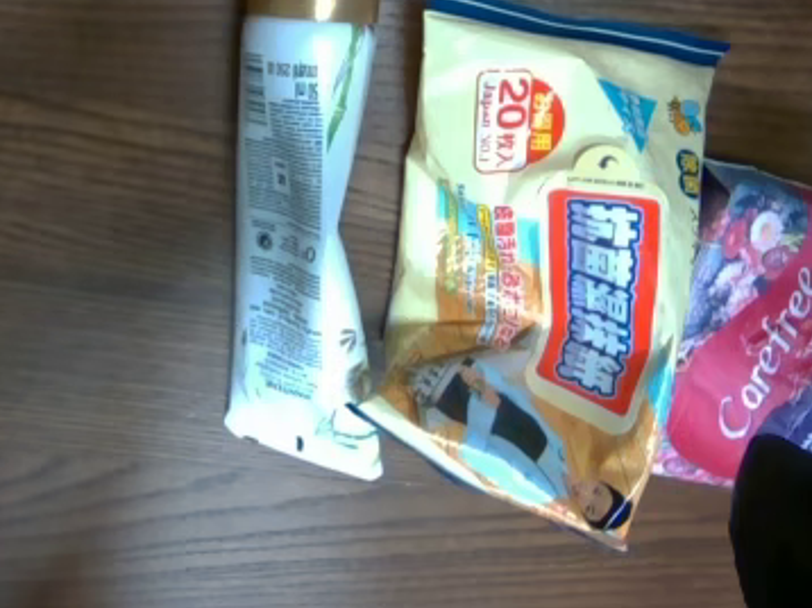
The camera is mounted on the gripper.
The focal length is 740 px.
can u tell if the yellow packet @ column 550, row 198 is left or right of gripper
right
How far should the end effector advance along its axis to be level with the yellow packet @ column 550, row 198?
184 mm
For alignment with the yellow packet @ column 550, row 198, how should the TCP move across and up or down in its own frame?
right: 83 mm; down: 45 mm
